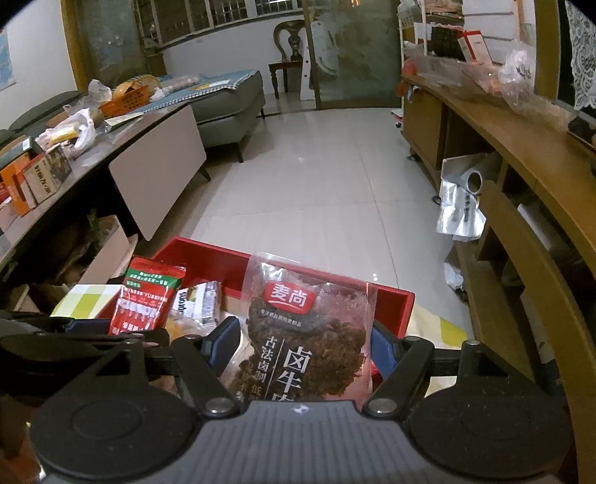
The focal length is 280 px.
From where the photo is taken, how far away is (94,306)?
13.46 inches

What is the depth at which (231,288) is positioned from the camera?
334 mm

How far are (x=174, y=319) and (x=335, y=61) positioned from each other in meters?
2.262

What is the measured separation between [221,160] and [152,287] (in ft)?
4.384

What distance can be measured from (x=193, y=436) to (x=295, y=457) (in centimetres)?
2.1

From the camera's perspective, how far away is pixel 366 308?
0.414 feet

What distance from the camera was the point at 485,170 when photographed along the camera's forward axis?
592mm

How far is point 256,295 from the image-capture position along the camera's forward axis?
134mm

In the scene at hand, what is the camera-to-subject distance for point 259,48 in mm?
2522

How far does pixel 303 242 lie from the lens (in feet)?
2.644

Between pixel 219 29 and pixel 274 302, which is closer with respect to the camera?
pixel 274 302

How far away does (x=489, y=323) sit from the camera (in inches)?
15.23

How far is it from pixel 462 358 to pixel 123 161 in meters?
0.808

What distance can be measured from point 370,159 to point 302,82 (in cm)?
161.5

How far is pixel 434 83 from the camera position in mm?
685

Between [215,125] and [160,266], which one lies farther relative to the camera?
[215,125]

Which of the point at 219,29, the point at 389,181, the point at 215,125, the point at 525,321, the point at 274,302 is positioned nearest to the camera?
the point at 274,302

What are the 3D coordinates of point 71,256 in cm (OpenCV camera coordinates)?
(-58.7, -0.5, 53.1)

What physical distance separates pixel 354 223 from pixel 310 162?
1.675ft

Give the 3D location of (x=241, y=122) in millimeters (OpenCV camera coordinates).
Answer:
(-292, -659, 1216)

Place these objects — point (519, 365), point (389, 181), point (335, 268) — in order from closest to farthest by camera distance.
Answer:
point (519, 365), point (335, 268), point (389, 181)

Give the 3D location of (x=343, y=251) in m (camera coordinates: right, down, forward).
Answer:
(0.115, -0.018, 0.755)

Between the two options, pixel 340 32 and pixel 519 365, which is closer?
pixel 519 365
